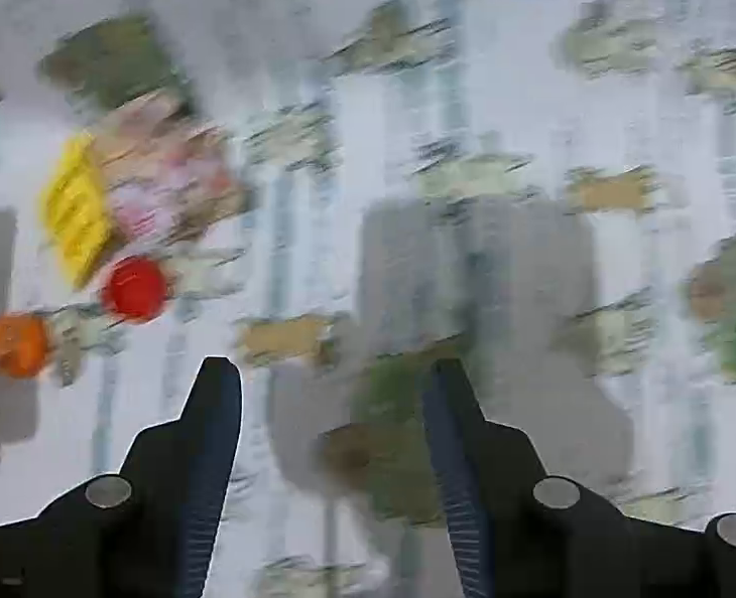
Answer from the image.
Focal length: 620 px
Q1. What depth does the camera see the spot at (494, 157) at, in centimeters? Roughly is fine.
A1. Approximately 27 centimeters

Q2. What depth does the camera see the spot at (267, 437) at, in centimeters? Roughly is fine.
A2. Approximately 24 centimeters

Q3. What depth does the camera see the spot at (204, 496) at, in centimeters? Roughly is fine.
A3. Approximately 9 centimeters

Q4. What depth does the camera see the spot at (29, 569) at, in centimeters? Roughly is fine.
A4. Approximately 6 centimeters

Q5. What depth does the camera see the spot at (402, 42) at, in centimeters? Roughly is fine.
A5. Approximately 25 centimeters

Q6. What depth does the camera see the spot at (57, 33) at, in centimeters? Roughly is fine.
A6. Approximately 22 centimeters

